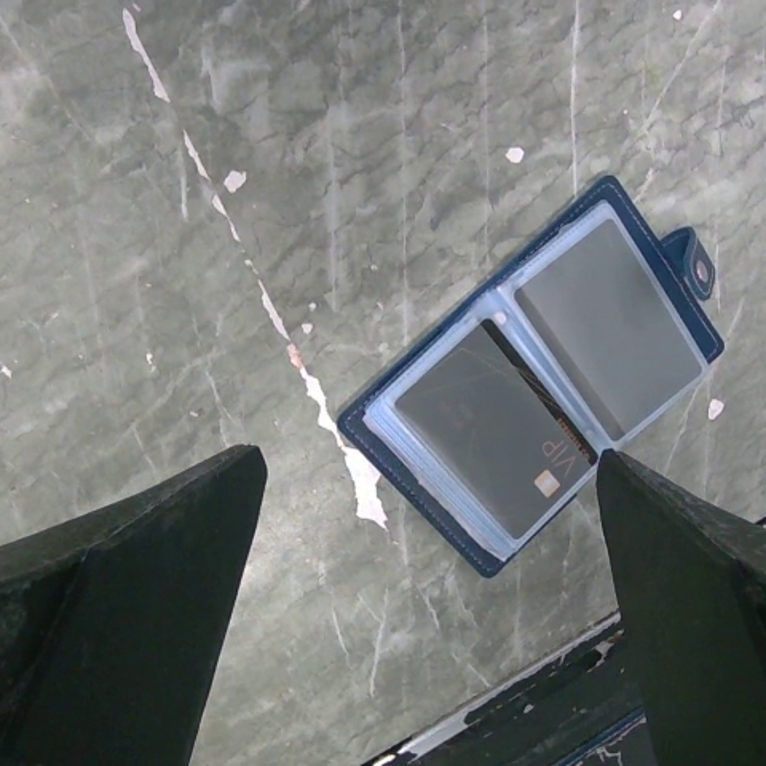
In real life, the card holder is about 16.9 centimetres long.
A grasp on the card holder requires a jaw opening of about 9.8 centimetres.
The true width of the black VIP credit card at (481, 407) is 5.2 centimetres.
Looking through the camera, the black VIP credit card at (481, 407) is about 26.3 centimetres away.
